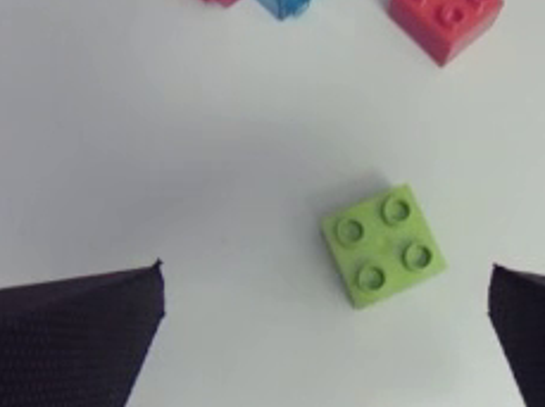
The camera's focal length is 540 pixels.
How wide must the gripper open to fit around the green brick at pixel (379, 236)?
3.2 cm
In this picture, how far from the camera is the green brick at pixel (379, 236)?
17.0 cm
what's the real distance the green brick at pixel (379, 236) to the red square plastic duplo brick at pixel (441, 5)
8.7 cm
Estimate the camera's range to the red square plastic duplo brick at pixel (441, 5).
19.3 cm
